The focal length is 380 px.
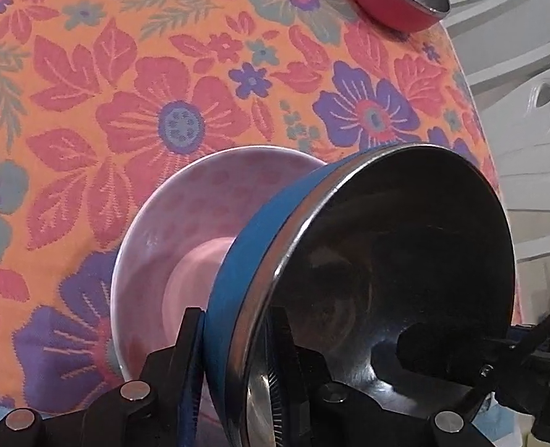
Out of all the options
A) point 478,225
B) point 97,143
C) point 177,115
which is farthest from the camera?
point 177,115

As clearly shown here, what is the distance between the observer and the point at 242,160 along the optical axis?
162 millimetres

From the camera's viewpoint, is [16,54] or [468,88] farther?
[468,88]

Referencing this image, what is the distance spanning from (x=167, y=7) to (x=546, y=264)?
73.4 cm

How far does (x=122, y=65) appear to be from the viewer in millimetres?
219

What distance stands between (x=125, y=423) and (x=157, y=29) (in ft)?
0.85

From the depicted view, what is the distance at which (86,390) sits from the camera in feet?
0.51

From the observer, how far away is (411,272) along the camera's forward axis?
0.485 ft

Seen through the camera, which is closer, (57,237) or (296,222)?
(296,222)

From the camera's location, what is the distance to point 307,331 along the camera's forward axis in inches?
5.83

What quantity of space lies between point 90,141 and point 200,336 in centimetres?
14.9

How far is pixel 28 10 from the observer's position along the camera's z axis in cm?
20.0

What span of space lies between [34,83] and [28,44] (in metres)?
0.04

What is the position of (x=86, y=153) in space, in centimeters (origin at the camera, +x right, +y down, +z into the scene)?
(-10.5, -4.0, 19.3)

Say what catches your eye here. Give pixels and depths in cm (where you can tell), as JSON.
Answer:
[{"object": "flowered orange tablecloth", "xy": [128, 69], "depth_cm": 22.0}, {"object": "blue bowl", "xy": [363, 297], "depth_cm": 15.5}, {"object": "pink bowl", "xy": [190, 242]}]

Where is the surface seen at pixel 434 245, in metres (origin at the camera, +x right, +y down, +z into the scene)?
(0.063, 0.008, 0.140)

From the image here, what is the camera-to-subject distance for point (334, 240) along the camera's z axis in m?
0.14

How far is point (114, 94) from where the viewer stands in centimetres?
21.0
